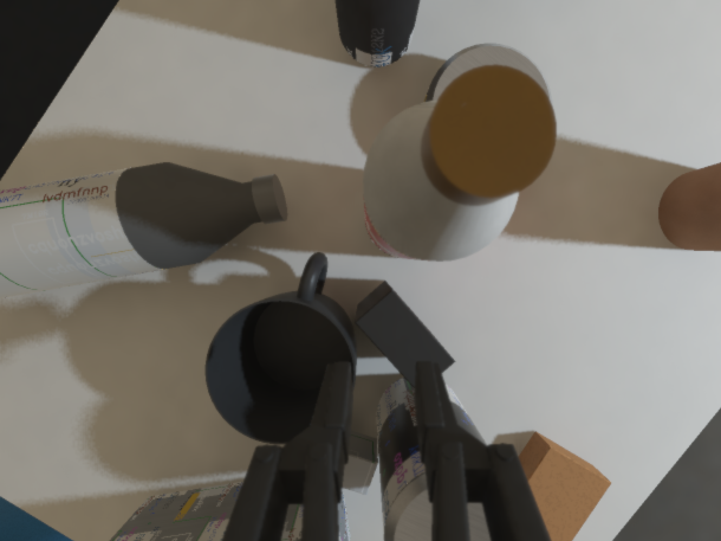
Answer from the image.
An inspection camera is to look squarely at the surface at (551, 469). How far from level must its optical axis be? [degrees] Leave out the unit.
90
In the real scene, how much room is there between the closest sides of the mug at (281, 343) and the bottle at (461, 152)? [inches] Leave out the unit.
1.2
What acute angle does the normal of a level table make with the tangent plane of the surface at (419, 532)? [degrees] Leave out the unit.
90
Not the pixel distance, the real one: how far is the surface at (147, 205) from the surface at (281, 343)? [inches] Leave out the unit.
4.9
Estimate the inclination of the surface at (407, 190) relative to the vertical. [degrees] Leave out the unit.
27
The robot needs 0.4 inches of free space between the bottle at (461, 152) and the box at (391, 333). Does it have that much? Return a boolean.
true
